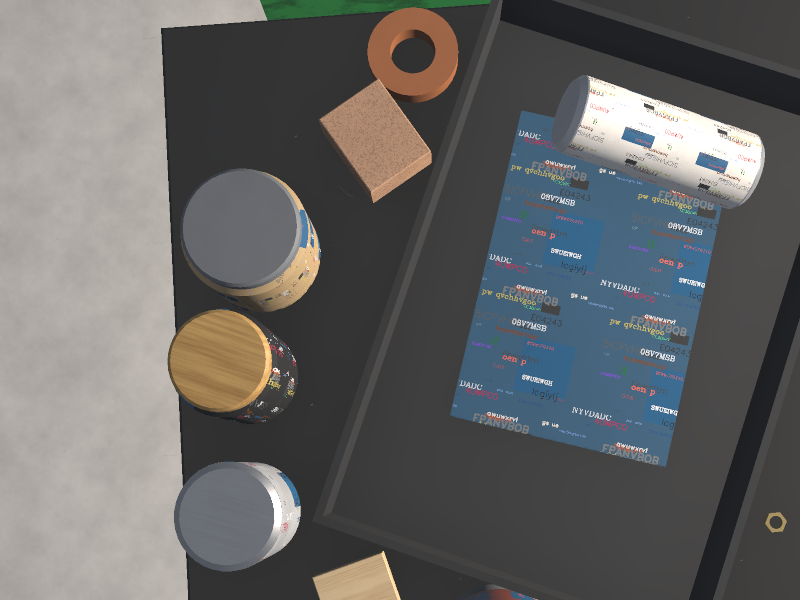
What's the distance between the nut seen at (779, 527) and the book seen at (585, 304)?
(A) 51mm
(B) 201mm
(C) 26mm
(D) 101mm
B
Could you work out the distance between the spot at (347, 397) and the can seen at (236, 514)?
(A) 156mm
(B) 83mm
A
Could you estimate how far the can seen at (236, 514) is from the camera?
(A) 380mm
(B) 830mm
B
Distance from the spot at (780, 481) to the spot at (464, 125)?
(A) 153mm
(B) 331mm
B
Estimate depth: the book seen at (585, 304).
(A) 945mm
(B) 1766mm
A
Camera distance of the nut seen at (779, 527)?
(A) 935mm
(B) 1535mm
A
